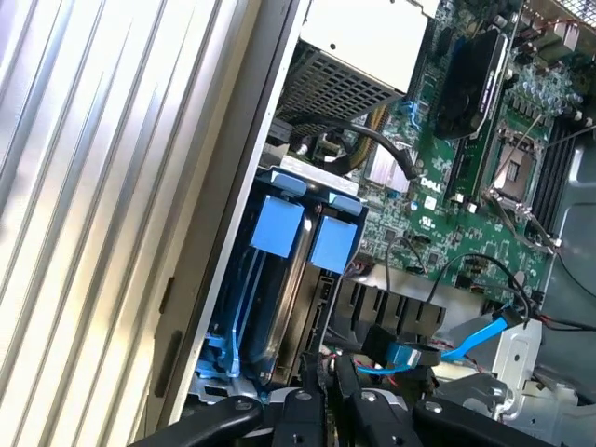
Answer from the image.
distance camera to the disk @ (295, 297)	19.1 cm
